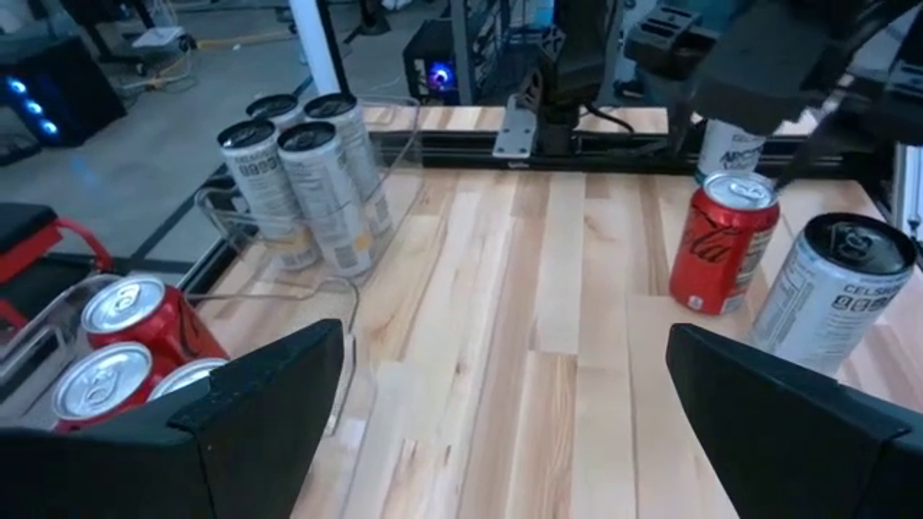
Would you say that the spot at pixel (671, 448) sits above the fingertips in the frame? No.
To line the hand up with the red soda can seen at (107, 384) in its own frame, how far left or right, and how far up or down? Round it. Left 23 cm, down 11 cm.
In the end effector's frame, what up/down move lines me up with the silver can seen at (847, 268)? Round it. Down 4 cm.
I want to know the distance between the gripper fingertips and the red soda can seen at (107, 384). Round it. 29 cm.
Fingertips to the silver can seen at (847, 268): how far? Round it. 25 cm.
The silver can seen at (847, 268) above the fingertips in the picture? Yes.
